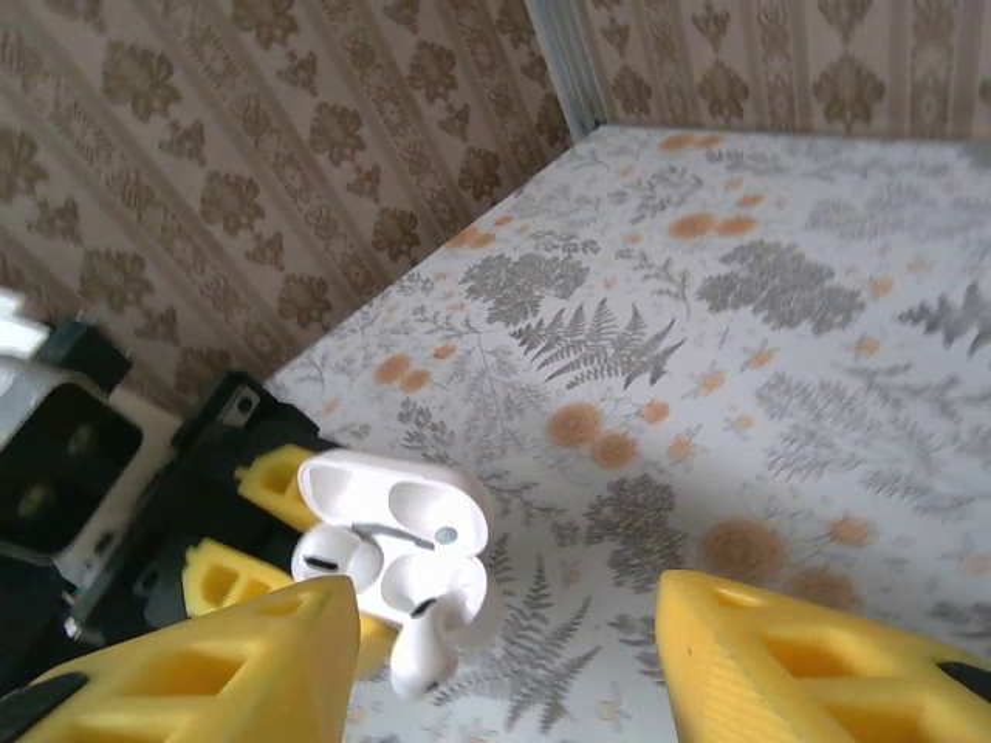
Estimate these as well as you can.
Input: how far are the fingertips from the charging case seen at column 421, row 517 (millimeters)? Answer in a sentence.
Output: The charging case seen at column 421, row 517 is located 67 millimeters from the end effector's fingertips.
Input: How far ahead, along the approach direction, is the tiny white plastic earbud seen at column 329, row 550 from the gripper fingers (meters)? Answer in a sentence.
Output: Along the tool axis, the tiny white plastic earbud seen at column 329, row 550 sits beyond the tool tip by 0.055 meters.
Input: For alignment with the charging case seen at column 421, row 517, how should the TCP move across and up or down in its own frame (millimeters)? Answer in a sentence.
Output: To line the gripper up with the charging case seen at column 421, row 517 in its own frame, it should move 21 millimeters left and 29 millimeters down.
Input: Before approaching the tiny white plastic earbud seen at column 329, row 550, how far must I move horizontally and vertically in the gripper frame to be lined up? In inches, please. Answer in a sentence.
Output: The sideways and vertical offset from the gripper's axis to the tiny white plastic earbud seen at column 329, row 550 is 1.8 inches left and 1.5 inches down.
